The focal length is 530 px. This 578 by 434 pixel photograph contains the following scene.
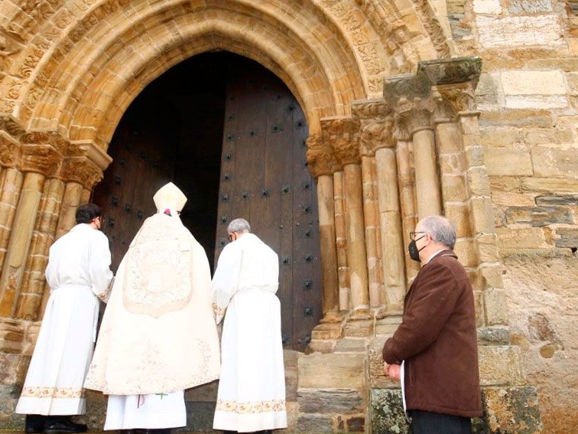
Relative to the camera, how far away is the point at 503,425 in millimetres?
3117

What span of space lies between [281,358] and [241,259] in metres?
0.72

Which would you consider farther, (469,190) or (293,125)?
(293,125)

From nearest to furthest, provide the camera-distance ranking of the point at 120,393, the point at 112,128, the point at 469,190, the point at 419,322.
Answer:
the point at 419,322
the point at 120,393
the point at 469,190
the point at 112,128

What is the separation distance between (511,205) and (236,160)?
2934 mm

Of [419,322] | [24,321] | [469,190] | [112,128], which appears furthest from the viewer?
[112,128]

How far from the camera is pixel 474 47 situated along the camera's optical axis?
489 centimetres

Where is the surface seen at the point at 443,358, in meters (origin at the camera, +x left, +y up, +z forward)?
(-0.71, -0.65, 2.41)

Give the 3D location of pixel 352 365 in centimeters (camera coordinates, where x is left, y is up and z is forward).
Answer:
(-47, -110, 393)

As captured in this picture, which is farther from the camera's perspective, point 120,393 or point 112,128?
point 112,128

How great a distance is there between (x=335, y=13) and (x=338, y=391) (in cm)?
347

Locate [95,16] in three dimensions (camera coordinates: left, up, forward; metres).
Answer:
(2.01, 2.08, 5.44)

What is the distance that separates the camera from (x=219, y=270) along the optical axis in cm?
370

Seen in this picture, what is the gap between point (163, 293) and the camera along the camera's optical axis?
3652 millimetres

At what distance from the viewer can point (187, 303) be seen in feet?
12.0

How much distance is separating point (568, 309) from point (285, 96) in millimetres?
3651

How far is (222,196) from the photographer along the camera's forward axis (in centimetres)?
574

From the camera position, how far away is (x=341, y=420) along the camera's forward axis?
149 inches

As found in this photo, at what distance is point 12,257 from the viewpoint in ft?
15.7

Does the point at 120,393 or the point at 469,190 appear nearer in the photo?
the point at 120,393

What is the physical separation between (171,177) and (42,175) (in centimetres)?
221

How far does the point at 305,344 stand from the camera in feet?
16.1

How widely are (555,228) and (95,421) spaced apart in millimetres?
3992
